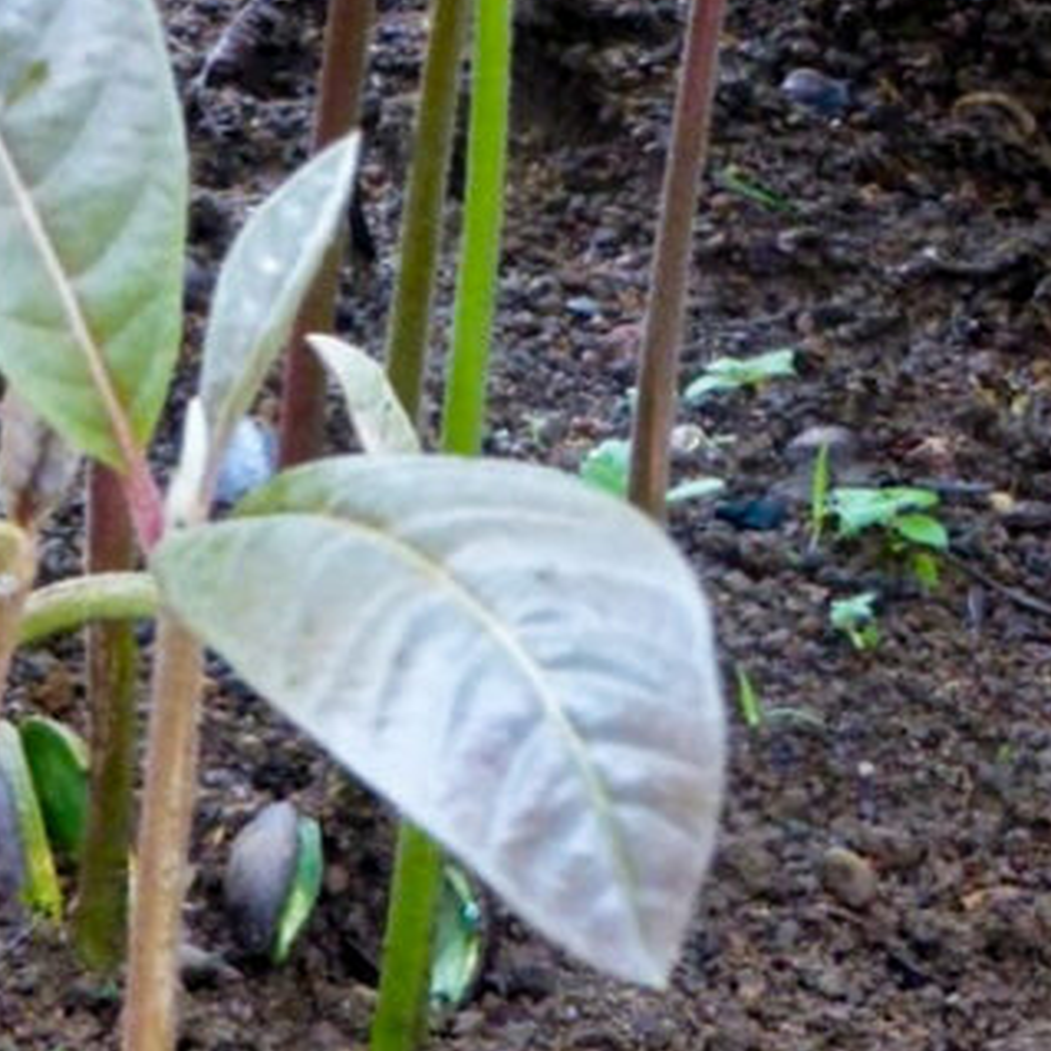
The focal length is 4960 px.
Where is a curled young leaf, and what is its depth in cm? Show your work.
Location: (485, 673)
Endpoints: (261, 492), (706, 858)
Apparent size = √((706 − 261)² + (858 − 492)²) = 576 px
Physical size ≈ 5.6 cm
Distance from the camera = focal length × physical size / apparent size = 4960 × 5.6 / 576 = 48.2 cm
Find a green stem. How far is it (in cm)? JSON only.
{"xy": [479, 215], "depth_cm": 71.5}
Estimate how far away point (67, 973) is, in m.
0.831
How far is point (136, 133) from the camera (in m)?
0.546
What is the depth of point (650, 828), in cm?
46.9
